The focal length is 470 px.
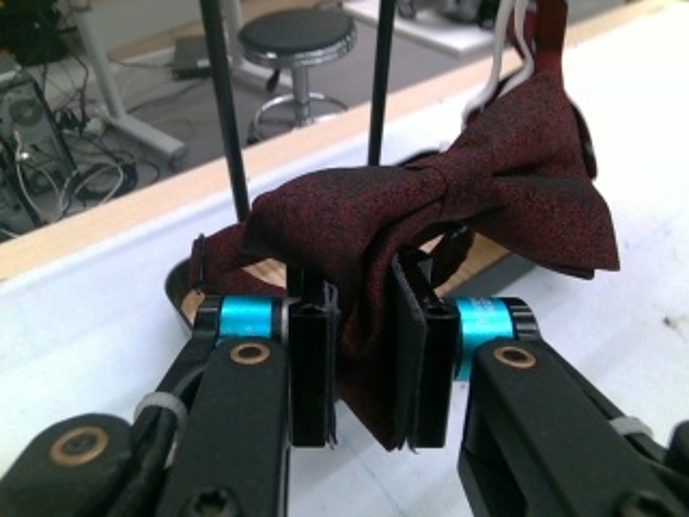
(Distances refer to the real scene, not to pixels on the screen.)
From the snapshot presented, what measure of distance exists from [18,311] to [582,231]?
0.28m

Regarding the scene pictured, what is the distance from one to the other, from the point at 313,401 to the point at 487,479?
2.9 cm

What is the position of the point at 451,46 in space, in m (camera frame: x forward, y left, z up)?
(2.115, -0.469, 0.945)

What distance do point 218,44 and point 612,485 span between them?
0.19m

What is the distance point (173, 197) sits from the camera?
1.156 feet

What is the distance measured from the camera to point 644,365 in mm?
230

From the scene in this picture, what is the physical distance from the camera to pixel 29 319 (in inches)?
9.65

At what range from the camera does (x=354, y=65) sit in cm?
208.3

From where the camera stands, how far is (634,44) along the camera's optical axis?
0.52 m

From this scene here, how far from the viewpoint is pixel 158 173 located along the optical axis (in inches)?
57.50

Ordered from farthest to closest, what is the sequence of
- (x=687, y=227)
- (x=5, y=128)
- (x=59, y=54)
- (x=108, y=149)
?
(x=59, y=54) → (x=108, y=149) → (x=5, y=128) → (x=687, y=227)

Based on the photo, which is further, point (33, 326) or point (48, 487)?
point (33, 326)

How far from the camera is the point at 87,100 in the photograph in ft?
5.73

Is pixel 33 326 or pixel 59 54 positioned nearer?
pixel 33 326

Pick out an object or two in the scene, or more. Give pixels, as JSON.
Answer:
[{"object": "dark maroon bow tie", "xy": [433, 212]}]

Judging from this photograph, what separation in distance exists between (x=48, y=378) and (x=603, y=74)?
51.9 centimetres

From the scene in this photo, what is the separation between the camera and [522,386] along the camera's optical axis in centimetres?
6.4

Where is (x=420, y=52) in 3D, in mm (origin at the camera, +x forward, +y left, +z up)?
(2160, -343, 940)
